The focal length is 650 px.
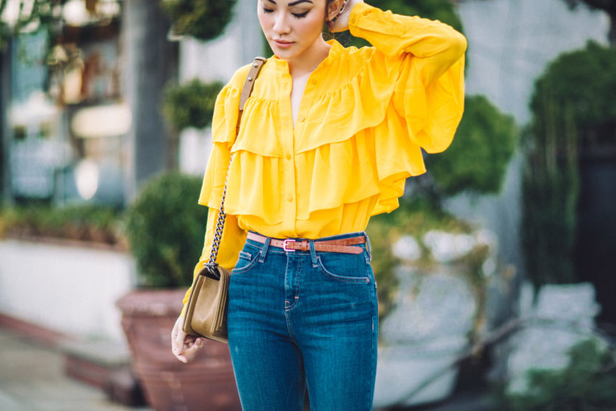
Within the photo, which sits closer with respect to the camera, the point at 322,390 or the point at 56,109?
the point at 322,390

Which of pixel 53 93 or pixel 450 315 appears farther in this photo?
pixel 53 93

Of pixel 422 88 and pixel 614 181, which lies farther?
pixel 614 181

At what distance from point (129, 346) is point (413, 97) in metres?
2.87

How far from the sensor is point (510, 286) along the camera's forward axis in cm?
538

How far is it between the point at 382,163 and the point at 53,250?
5509mm

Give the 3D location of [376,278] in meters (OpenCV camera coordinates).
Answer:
(0.43, 0.45, 4.00)

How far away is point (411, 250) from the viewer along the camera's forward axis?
13.4 ft

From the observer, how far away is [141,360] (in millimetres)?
3814

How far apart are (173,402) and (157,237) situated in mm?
1086

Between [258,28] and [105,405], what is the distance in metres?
2.95

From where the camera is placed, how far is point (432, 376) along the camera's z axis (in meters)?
4.27

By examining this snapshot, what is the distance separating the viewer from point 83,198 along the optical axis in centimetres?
708

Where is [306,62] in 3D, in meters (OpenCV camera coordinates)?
(0.00, -0.40, 1.82)

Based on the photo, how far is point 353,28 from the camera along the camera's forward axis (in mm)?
1759

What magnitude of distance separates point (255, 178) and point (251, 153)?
0.26 feet

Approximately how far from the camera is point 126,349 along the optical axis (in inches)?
194

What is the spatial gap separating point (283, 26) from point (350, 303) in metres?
0.74

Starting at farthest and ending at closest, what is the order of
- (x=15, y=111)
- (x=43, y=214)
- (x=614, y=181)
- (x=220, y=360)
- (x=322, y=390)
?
(x=15, y=111), (x=43, y=214), (x=614, y=181), (x=220, y=360), (x=322, y=390)

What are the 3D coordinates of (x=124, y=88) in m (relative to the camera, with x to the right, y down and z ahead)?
(-1.83, -1.17, 6.48)

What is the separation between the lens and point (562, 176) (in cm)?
473

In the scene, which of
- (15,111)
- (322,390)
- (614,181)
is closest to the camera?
(322,390)

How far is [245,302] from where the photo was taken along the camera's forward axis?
5.60 feet
